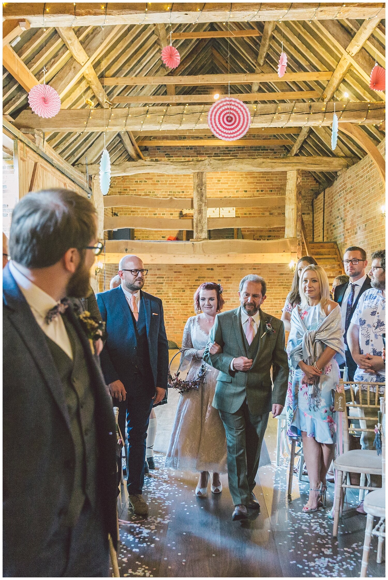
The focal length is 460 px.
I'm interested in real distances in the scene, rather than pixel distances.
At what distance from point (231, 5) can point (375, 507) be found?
4029 millimetres

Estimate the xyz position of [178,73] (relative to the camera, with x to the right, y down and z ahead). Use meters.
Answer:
(-0.34, -4.80, 10.11)

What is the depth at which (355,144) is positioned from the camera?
862 centimetres

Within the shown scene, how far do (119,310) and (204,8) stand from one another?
281cm

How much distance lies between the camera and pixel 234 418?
3.01 metres

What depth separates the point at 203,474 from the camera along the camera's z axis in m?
3.37

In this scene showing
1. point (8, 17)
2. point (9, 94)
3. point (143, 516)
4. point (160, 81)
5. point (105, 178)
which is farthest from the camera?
point (160, 81)

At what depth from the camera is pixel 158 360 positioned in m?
3.23

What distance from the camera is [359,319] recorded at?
133 inches

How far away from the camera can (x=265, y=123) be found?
6789 millimetres

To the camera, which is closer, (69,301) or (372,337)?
(69,301)

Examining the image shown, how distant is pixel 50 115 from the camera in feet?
15.0

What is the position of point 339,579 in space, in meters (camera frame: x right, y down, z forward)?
(0.72, 1.43, 2.25)

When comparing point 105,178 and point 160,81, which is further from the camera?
point 160,81

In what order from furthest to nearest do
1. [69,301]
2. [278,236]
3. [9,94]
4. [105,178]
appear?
[278,236], [9,94], [105,178], [69,301]

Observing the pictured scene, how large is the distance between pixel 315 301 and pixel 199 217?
6895mm

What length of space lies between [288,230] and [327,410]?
23.1 ft

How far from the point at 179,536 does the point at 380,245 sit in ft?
20.6

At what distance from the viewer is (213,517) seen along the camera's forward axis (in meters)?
3.00

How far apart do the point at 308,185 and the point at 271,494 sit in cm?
995

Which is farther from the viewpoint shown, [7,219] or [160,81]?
[160,81]

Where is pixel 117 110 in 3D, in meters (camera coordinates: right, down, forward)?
(-1.17, -2.75, 6.97)

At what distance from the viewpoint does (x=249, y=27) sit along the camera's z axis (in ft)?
27.7
